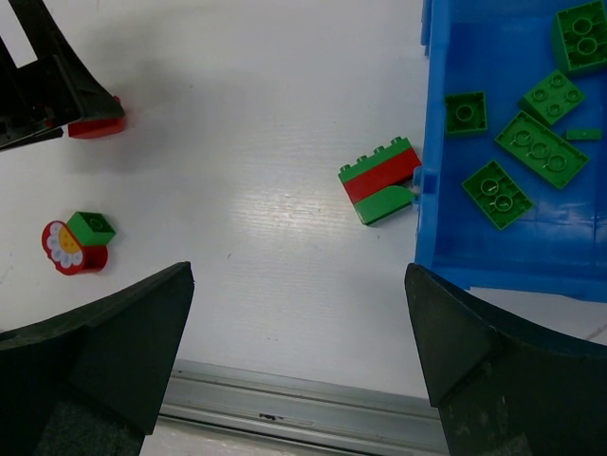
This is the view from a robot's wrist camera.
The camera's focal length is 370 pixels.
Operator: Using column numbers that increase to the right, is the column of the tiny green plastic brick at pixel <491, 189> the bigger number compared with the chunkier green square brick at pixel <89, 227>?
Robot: yes
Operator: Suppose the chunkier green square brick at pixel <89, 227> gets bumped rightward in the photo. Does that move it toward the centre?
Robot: yes
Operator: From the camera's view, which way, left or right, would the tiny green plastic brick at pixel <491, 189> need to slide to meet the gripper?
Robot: left
